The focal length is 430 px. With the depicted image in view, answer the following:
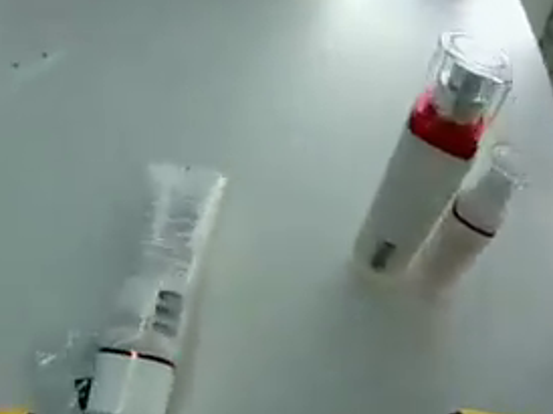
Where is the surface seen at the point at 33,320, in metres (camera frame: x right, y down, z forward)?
(-0.149, 0.069, 0.227)

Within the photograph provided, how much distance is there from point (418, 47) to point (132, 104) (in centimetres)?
38.1

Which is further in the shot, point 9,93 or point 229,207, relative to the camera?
point 9,93

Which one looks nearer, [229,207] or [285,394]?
[285,394]

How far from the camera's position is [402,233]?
0.788 feet

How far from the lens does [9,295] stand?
0.768 feet

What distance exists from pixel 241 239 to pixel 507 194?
17.3 cm

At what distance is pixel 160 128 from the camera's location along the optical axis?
352 millimetres

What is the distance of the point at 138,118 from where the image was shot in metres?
0.357

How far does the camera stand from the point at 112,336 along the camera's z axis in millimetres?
205

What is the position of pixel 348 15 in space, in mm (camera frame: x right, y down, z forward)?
(106, -271, 561)

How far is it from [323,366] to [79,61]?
1.270 ft

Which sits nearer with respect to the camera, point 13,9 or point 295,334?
point 295,334

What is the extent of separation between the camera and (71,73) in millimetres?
393

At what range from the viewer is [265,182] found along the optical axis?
32.7cm

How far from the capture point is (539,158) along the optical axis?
415 mm

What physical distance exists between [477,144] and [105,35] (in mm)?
429

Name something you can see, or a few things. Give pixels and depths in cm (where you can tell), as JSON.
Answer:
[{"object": "smaller white bottle", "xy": [471, 211], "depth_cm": 21.3}, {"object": "crumpled clear wrapper", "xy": [69, 388]}, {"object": "pump bottle", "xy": [428, 154], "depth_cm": 19.9}, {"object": "white tube", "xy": [156, 297], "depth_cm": 22.3}]
